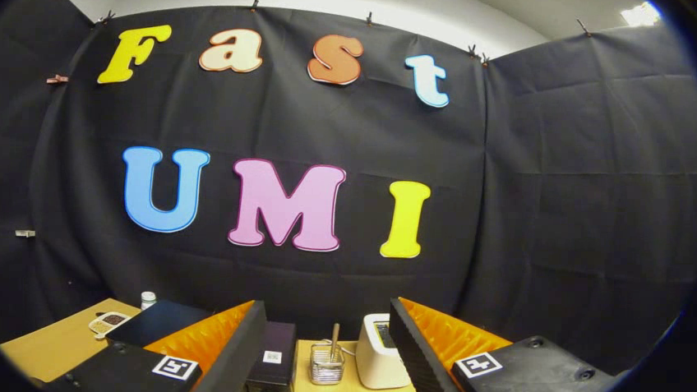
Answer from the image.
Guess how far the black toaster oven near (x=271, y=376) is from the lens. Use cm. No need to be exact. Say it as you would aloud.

Thirty-two centimetres

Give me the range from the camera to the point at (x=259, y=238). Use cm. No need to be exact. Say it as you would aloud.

Eighty-three centimetres

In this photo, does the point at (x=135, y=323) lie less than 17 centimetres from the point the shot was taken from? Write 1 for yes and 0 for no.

0

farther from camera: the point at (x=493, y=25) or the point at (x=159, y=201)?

The point at (x=493, y=25)

